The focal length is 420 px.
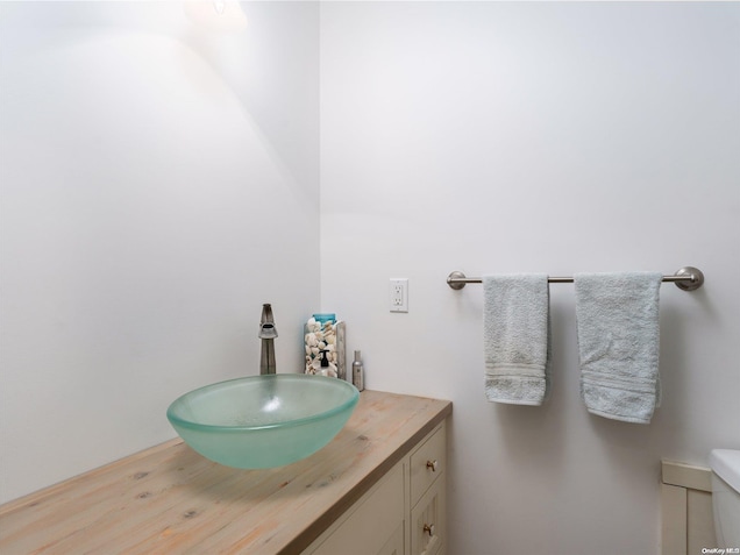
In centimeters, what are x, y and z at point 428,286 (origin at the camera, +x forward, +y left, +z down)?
(141, -20, 3)

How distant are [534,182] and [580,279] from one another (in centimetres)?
34

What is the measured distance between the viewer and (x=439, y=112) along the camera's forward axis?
1.40 m

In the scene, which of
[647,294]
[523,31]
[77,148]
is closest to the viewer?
[77,148]

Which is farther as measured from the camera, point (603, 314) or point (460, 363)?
point (460, 363)

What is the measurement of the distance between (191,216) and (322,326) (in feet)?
1.87

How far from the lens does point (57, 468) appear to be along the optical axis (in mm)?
819

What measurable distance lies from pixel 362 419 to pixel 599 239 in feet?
2.77

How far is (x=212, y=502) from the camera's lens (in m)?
0.77

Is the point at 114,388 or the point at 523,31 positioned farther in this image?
the point at 523,31

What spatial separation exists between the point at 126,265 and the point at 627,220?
1273mm

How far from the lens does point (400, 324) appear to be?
146cm

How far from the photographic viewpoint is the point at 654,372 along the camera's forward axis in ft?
3.38

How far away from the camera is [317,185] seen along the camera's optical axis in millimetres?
1590

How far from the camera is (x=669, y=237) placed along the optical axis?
111cm

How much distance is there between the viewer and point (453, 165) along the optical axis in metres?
1.38

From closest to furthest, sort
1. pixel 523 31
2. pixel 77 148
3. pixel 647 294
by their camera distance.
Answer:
pixel 77 148 < pixel 647 294 < pixel 523 31

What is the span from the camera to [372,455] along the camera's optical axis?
3.16 feet

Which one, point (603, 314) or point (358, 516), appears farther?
point (603, 314)

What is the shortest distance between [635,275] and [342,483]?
863 mm

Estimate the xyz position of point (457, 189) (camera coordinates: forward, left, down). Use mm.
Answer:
(1373, -285, -287)

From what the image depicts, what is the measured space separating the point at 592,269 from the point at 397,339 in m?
0.65

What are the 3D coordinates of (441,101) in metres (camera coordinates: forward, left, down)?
(1.40, -0.24, -0.58)
